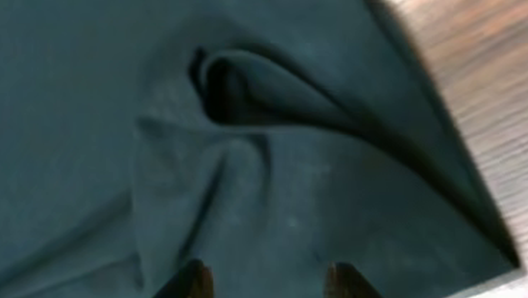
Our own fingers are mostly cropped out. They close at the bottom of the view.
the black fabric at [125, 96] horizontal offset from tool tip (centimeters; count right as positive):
-6.4
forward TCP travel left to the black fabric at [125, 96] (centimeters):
12.0
